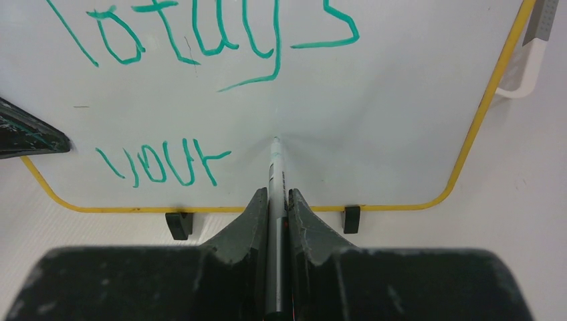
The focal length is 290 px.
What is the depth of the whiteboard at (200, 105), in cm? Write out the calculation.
True span ≈ 32.4 cm
Edges: (18, 105), (487, 105)
Span in the image = 487 - 18 = 469 px
Distance = focal length × true span / span in the image = 290 × 32.4 / 469 = 20.0 cm
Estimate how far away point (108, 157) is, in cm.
23.0
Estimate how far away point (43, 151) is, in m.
0.216
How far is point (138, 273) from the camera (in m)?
0.032
